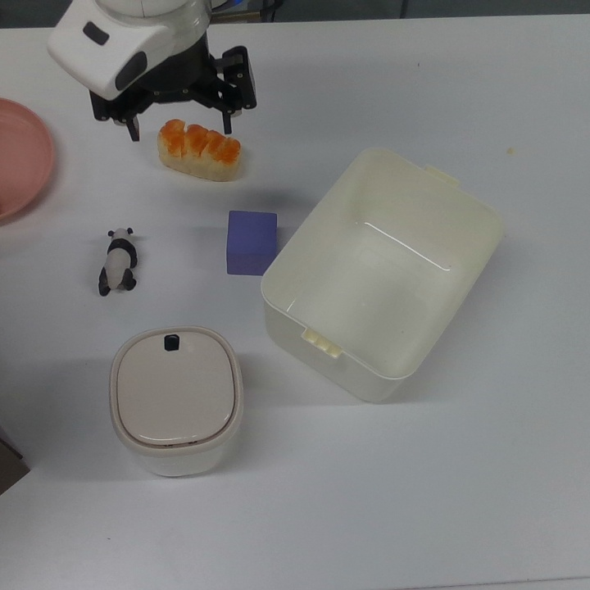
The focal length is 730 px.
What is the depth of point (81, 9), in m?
0.536
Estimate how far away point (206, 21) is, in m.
0.564
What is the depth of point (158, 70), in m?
0.588
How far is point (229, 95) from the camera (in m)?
0.690
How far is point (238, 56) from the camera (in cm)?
64.2
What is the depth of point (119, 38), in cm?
52.7
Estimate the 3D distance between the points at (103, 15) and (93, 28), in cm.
1.1
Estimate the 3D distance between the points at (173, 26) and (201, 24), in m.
0.032
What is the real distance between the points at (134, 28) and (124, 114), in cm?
16.4
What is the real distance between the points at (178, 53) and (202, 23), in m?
0.031
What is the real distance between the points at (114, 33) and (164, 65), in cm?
6.2
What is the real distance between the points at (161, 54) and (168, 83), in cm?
5.4
